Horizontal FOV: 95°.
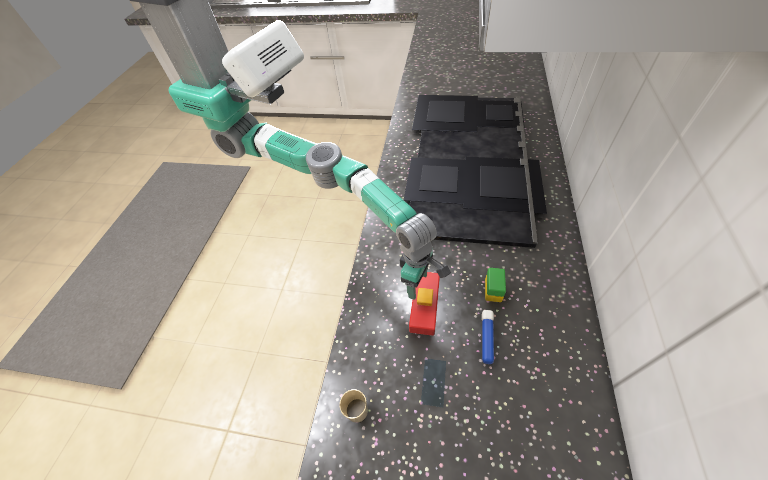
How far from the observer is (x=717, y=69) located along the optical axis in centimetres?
63.5

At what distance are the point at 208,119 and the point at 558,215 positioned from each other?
1.184m

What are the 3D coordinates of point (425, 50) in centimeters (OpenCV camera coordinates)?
(24.7, -113.0, 210.6)

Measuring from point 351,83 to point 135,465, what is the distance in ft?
9.479

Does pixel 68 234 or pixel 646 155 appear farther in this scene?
pixel 68 234

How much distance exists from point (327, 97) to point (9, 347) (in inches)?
109.68

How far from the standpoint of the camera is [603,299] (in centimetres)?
99.6

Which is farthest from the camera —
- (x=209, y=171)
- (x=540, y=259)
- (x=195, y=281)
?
(x=209, y=171)

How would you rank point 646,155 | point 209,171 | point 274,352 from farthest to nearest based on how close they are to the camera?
point 209,171 → point 274,352 → point 646,155

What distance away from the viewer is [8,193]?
9.924 feet

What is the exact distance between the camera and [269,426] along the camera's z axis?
1.741 m

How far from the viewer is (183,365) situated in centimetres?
196.7

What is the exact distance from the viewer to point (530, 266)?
44.97 inches

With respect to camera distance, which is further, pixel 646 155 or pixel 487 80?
pixel 487 80

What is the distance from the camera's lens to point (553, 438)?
847 millimetres

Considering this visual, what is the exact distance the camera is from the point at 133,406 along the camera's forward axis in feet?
6.075

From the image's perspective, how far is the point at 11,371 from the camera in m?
2.025

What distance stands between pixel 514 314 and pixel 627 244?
0.346 meters

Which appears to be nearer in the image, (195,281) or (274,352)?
(274,352)

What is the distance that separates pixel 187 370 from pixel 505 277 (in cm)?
178.8

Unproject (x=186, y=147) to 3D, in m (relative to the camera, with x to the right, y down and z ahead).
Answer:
(-1.807, -0.846, 3.232)

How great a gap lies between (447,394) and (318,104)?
292.0cm

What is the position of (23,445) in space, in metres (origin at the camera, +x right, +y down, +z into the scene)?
(-1.813, 1.033, 1.777)
